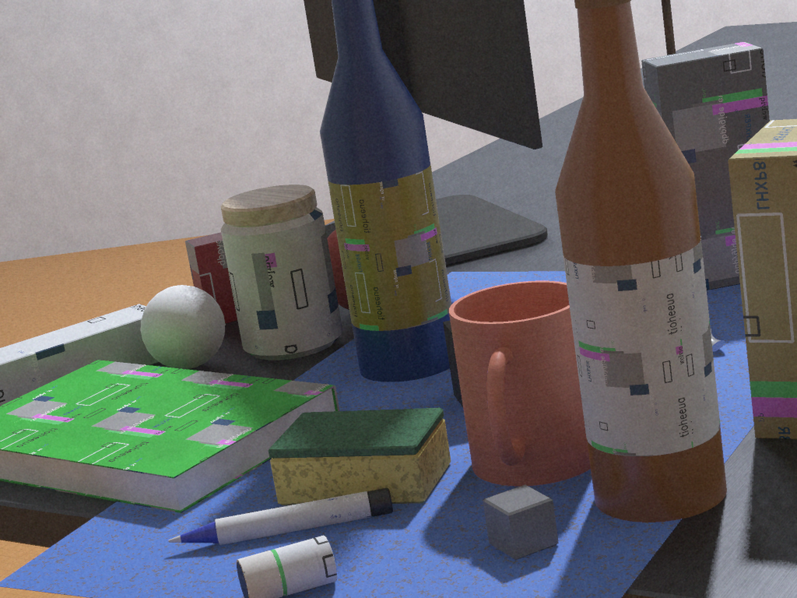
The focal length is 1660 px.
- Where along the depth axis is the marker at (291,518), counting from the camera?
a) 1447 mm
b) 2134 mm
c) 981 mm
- c
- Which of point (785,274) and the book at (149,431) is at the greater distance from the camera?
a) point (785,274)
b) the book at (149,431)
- b
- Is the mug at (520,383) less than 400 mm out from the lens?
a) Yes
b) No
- b
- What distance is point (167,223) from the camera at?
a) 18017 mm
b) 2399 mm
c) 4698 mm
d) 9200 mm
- c
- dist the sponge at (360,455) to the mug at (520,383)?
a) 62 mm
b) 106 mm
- b
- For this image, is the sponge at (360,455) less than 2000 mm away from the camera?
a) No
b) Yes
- b
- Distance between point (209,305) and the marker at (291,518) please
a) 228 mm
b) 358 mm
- b
